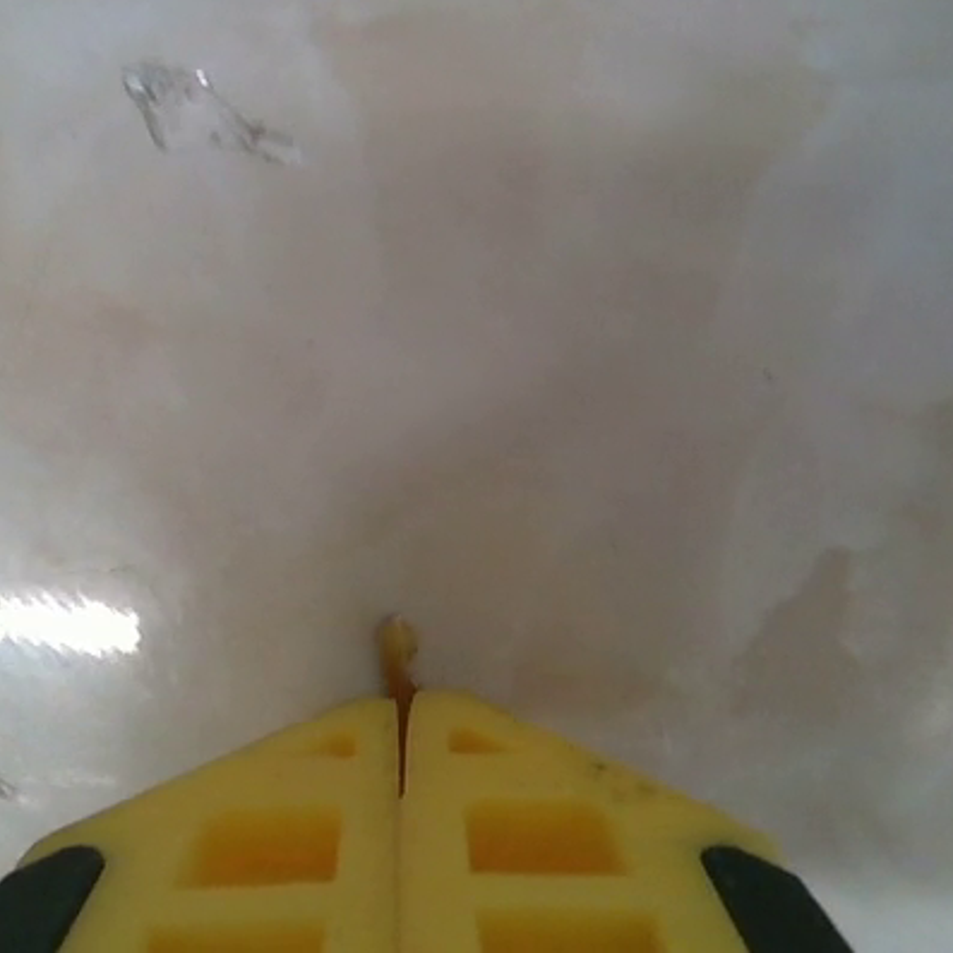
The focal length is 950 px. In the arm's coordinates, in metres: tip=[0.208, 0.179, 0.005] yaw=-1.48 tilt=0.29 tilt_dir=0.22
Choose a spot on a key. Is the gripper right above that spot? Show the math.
Key: pixel (394, 644)
Where the gripper would land: (405, 742)
Offset right in the image ≈ -0.001 m
Offset up in the image ≈ 0.011 m
Image right, in the arm's axes = (cos(yaw), sin(yaw)) = (cos(-1.48), sin(-1.48)) = (0.091, -0.996)
Image up, in the arm's axes = (-sin(yaw), cos(yaw)) = (0.996, 0.091)
Move = offset right · image right + offset up · image up = -0.001 · (0.091, -0.996) + 0.011 · (0.996, 0.091) = (0.011, 0.002) m
Goal = tip + move = (0.208, 0.179) + (0.011, 0.002) = (0.219, 0.181) m
Distance to move = √(0.011² + 0.002²) = 0.011 m
Lined up (within 0.02 m)? 0.011 < 0.02, so yes
